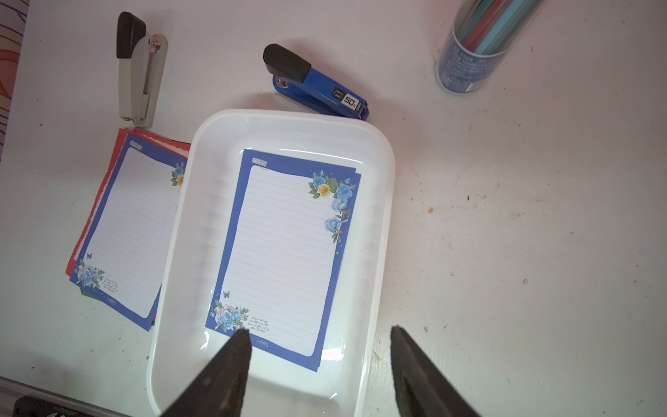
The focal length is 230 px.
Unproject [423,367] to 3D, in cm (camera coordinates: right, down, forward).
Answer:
(3.0, 4.4, 6.9)

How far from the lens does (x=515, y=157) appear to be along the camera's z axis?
28.8 cm

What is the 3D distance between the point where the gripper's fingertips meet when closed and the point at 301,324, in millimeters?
243

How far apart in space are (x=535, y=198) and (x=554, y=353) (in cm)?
16.5

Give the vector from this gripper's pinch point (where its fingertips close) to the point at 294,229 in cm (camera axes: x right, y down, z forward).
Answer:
(-4.0, -2.2, 23.6)

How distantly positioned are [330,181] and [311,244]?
87mm

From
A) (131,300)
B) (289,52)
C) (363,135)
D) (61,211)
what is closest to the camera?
(363,135)

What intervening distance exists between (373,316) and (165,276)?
24.6cm

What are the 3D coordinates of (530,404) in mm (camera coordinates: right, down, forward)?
(235, 205, 262)

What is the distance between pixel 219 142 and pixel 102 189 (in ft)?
0.86

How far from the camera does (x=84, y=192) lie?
0.41 meters

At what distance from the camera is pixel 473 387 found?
0.896ft

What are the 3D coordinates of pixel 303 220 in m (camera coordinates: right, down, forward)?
(-0.026, 0.016, 0.330)

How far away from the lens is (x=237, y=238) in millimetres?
346

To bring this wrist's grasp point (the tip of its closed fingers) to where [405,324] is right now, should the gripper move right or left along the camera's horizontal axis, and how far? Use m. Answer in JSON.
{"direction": "right", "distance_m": 0.104}

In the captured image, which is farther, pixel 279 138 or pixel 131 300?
pixel 131 300

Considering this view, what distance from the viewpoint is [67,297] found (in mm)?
398

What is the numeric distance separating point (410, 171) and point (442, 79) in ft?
0.38

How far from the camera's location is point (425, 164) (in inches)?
12.09

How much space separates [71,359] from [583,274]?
2.426 feet

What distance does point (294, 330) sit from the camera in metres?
0.32

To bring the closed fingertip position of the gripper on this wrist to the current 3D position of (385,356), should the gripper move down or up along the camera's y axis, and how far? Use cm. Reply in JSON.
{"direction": "down", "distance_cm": 12.2}

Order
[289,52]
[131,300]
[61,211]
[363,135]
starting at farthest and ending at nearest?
1. [61,211]
2. [131,300]
3. [289,52]
4. [363,135]

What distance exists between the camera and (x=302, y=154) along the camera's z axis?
338mm

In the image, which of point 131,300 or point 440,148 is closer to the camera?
point 440,148

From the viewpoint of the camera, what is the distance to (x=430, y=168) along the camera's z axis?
305mm
